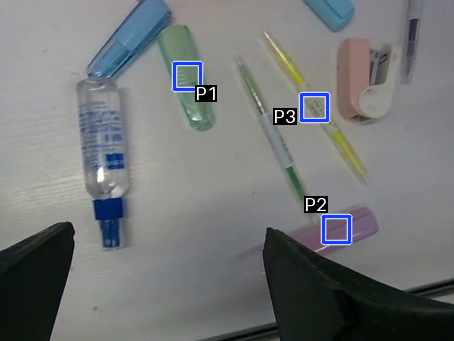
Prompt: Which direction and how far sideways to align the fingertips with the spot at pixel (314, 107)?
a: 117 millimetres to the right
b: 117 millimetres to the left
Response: a

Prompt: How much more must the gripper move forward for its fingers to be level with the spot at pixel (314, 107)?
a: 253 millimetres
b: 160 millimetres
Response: b

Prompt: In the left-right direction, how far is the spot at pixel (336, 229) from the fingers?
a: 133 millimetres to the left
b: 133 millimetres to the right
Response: b

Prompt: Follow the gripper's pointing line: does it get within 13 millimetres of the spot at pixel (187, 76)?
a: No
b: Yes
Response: a

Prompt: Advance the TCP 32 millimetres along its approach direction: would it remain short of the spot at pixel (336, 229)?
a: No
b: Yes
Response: b

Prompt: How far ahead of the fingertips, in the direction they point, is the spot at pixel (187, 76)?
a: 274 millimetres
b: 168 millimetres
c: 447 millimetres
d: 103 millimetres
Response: b

